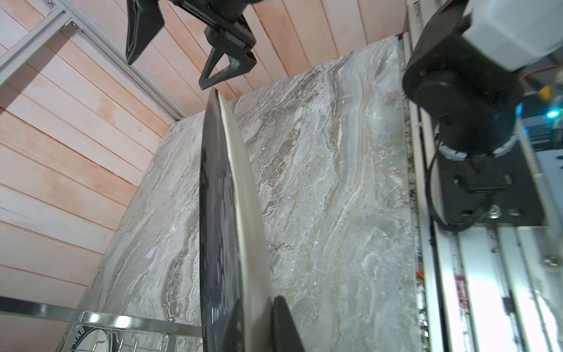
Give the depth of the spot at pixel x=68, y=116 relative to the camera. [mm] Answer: 570 millimeters
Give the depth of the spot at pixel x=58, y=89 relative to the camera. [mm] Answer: 555 millimeters
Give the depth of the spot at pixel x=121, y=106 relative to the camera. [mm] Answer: 687 millimeters
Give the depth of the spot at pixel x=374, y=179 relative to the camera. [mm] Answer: 331 millimeters
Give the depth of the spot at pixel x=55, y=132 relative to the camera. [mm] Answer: 542 millimeters
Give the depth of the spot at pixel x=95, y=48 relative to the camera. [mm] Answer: 636 millimeters
